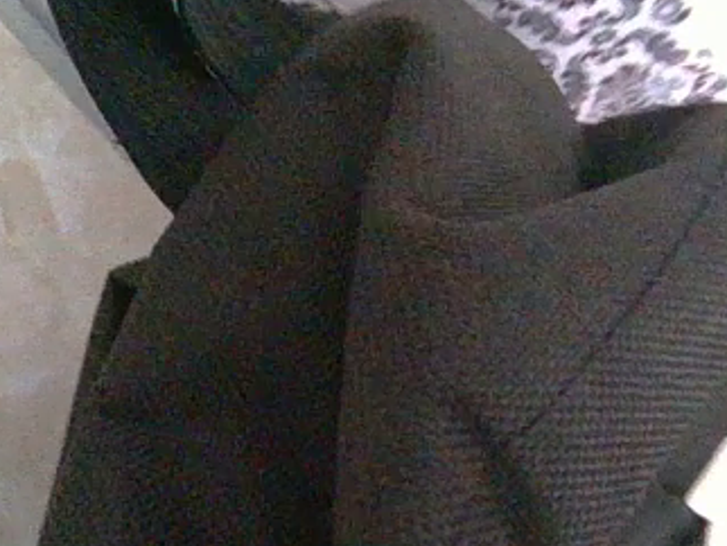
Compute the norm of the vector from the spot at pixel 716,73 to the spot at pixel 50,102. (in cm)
27.1 cm
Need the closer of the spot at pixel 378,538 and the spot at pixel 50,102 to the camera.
the spot at pixel 378,538
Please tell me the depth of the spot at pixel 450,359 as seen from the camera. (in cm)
7.5 cm
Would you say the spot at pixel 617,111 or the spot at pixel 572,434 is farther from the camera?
the spot at pixel 617,111
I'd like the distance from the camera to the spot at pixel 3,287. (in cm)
34.6 cm
